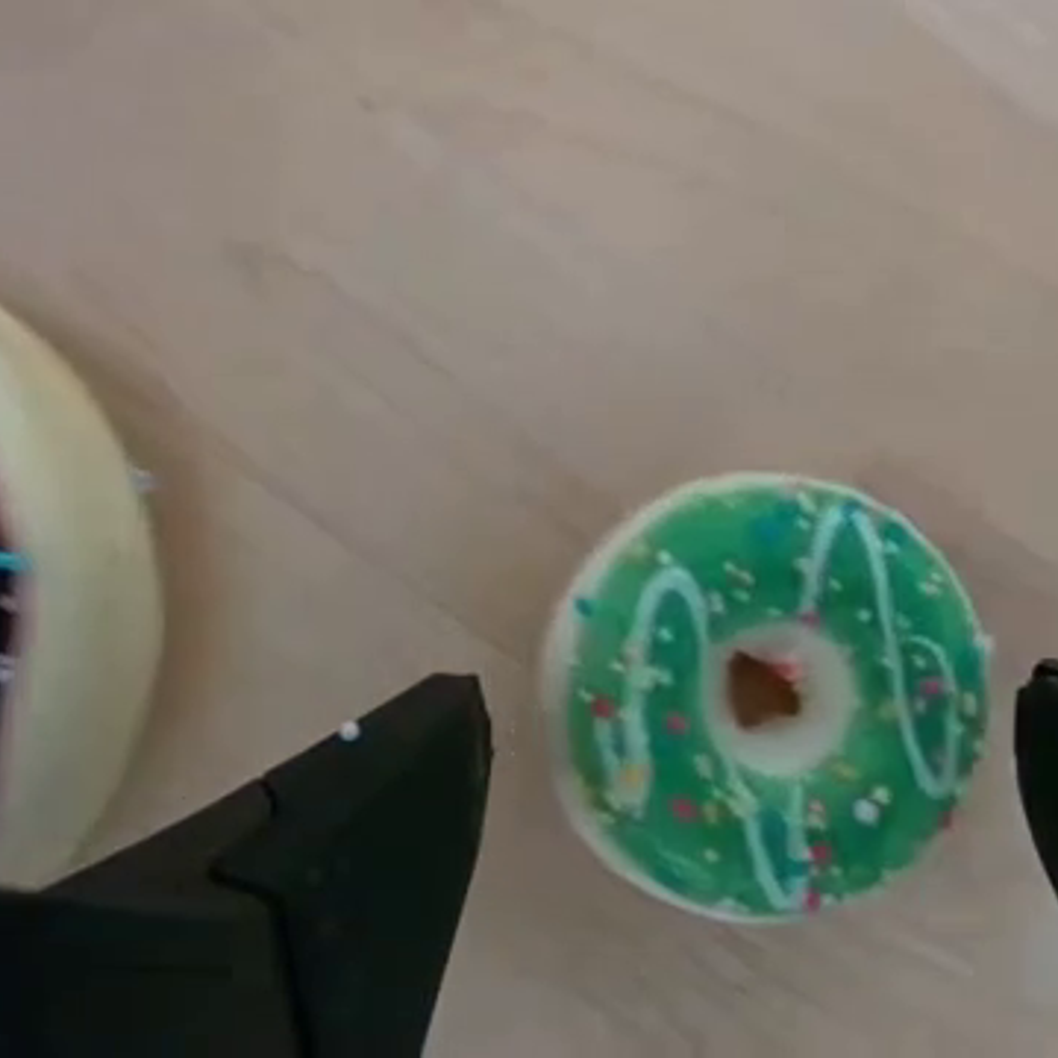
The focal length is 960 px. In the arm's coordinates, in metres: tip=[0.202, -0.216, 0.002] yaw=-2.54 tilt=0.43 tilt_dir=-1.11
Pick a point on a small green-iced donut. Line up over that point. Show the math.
Small green-iced donut: at (765, 692)
Going straight down, the gripper lands at: (756, 701)
Gap right in the picture ~ -0.001 m
Gap up in the picture ~ 0.002 m
Picture right, in the arm's axes = (cos(yaw), sin(yaw)) = (cos(-2.54), sin(-2.54)) = (-0.824, -0.566)
Picture up, in the arm's axes = (-sin(yaw), cos(yaw)) = (0.566, -0.824)
Move = gap right * picture right + gap up * picture up = -0.001 * (-0.824, -0.566) + 0.002 * (0.566, -0.824) = (0.002, -0.001) m
Goal = tip + move = (0.202, -0.216) + (0.002, -0.001) = (0.204, -0.217) m
Length of the move = sqrt(0.002**2 + (-0.001)**2) = 0.002 m
Lined up already (within 0.02 m)? 0.002 < 0.02, so yes
